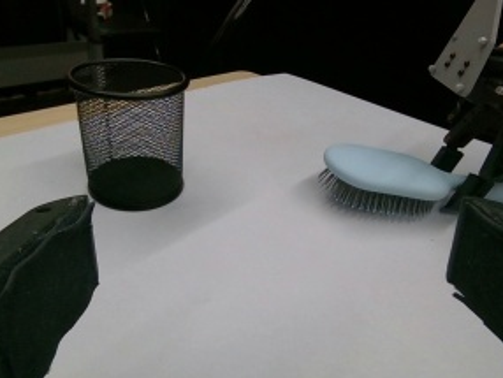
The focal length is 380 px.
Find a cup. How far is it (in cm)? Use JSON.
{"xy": [129, 132], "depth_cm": 27.5}
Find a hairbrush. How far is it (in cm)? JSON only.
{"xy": [384, 173], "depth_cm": 33.2}
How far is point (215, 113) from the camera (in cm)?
50.4
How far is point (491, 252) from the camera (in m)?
0.082
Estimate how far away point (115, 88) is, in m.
0.307
